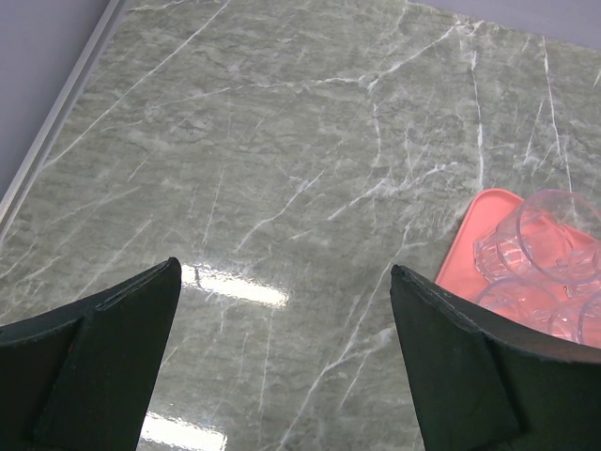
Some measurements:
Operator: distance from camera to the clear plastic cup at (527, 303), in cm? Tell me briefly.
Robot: 37.5 centimetres or so.
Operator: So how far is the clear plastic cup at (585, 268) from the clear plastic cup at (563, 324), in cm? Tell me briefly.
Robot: 6.8 centimetres
